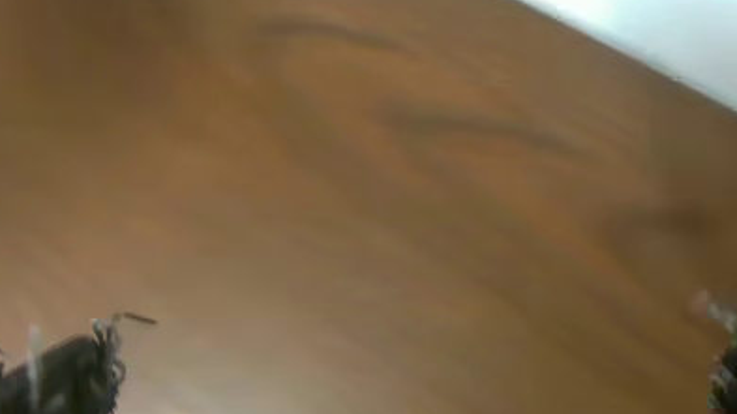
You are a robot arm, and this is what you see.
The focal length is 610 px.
The distance from the camera to point 349,281 is 0.338 meters.
The distance from the camera to point 64,68 is 0.405 meters.
The distance from the camera to point 291,88 is 0.373 meters.
The distance from the camera to point 171,102 is 0.385 meters.
The distance from the camera to point 150,345 is 0.348 meters.
The distance from the camera to point 507,105 is 0.347 meters.
